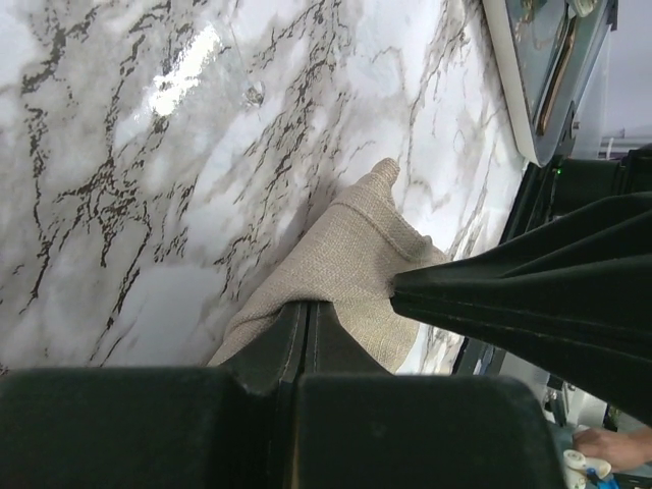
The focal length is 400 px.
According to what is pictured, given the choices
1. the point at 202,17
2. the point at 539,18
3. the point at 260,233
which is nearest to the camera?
the point at 202,17

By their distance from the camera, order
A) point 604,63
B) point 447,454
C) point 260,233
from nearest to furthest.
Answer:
point 447,454 < point 260,233 < point 604,63

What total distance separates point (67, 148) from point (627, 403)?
13.3 centimetres

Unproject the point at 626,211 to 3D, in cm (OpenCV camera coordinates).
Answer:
(9.0, -1.2, 12.0)

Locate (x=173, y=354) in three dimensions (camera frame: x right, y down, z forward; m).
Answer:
(-0.047, 0.032, 0.120)

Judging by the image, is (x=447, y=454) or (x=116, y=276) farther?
(x=116, y=276)

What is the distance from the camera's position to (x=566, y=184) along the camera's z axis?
40.6 centimetres

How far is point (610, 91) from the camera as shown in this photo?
62.7 centimetres

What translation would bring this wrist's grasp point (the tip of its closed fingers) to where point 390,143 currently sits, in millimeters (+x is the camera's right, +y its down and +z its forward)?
(36, -69, 41)

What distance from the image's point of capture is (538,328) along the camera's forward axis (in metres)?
0.095

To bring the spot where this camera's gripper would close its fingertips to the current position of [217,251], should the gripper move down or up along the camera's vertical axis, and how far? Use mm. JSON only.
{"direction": "up", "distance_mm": 18}

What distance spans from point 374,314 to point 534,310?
2.82 inches

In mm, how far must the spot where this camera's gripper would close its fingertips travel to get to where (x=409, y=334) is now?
55

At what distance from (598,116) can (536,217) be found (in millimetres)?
348

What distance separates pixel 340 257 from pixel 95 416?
0.109 m

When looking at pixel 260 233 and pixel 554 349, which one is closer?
pixel 554 349

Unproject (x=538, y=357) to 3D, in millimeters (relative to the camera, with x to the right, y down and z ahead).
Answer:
(51, 26, 96)

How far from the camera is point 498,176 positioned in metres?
0.320

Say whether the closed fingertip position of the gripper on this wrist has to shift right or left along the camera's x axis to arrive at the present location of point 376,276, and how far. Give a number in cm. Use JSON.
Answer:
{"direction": "right", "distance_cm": 2.4}

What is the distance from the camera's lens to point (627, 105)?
63.3 cm

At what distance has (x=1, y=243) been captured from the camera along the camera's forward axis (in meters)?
0.083

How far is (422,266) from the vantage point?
0.501ft

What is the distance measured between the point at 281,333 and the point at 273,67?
8.5cm

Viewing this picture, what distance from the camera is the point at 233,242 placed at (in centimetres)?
13.0

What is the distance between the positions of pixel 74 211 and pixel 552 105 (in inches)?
15.77

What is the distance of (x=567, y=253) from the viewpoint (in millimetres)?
106
